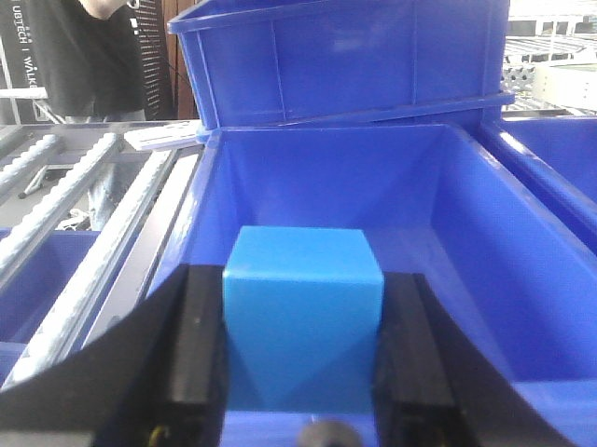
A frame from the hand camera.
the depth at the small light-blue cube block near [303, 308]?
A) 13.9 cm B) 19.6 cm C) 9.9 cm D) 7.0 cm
C
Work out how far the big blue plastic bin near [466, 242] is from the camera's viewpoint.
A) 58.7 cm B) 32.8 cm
A
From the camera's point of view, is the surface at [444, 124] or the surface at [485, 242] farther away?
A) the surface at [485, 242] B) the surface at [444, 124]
B
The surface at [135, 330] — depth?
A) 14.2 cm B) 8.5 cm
B
